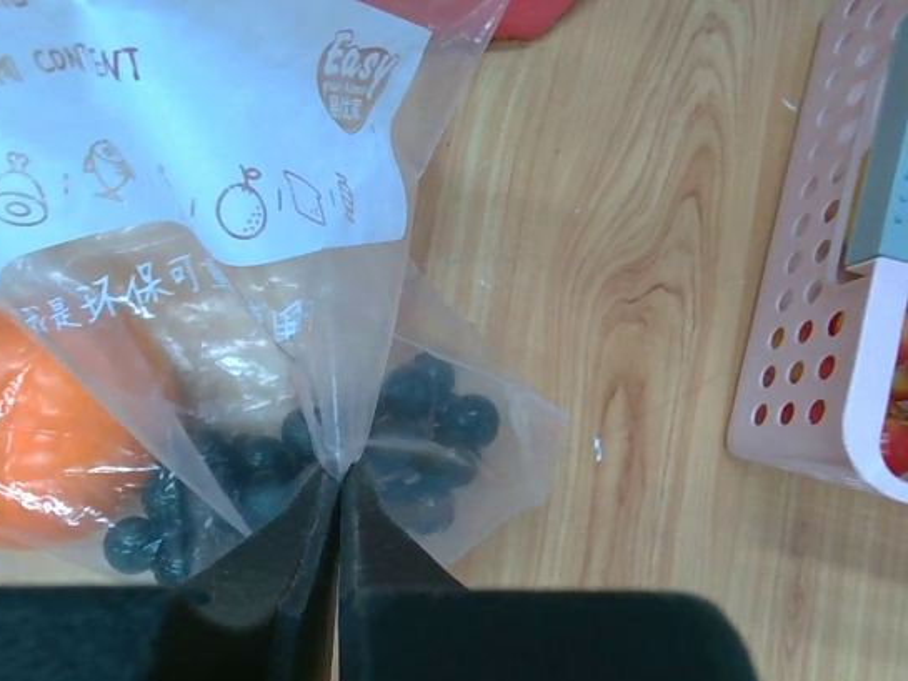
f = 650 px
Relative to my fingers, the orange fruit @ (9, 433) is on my left.
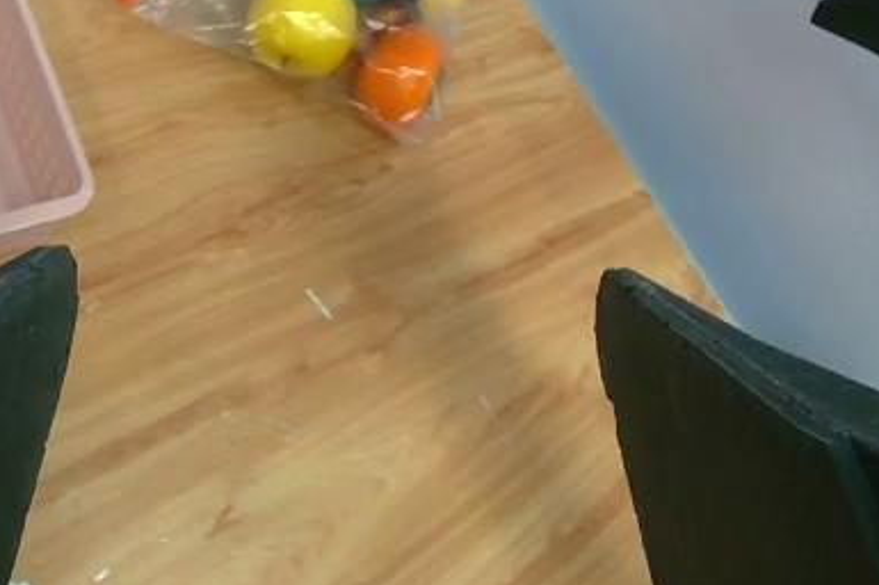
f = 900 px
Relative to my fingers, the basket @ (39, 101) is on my left.
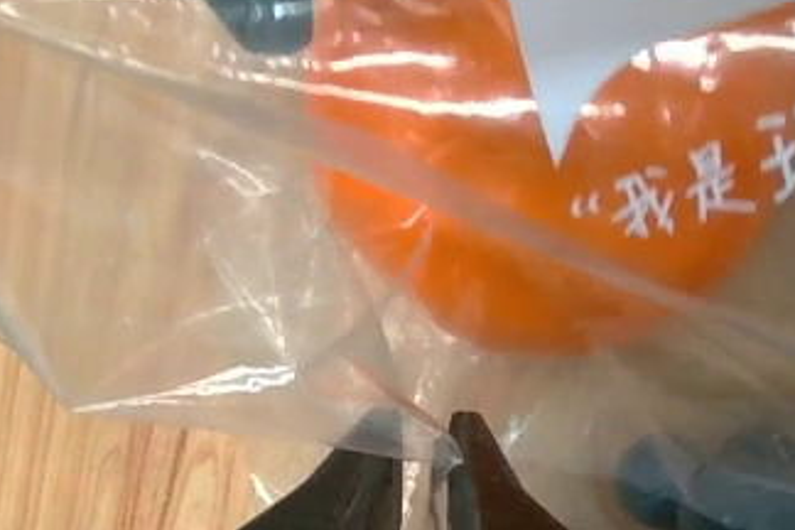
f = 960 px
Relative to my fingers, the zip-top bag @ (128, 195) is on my left.
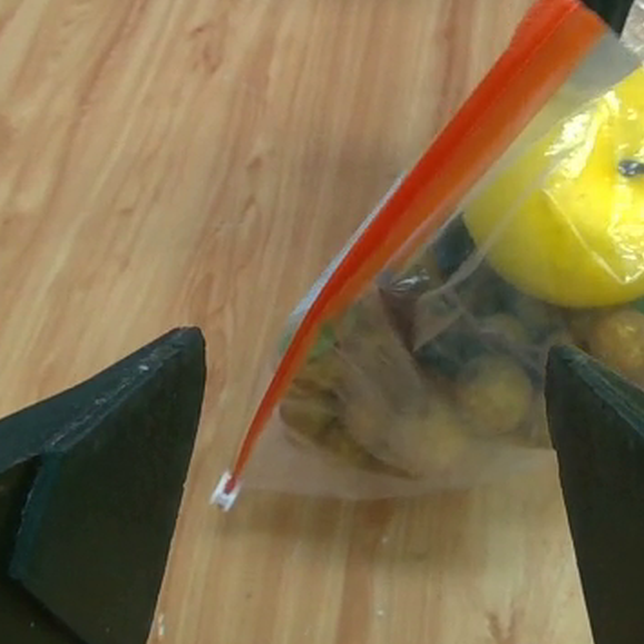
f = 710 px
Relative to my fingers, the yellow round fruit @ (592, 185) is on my right.
